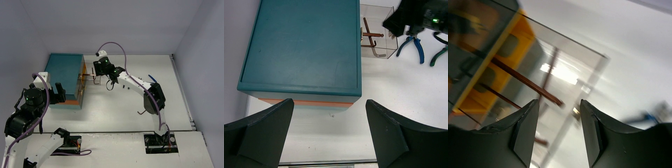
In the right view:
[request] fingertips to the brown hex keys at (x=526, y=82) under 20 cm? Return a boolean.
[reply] true
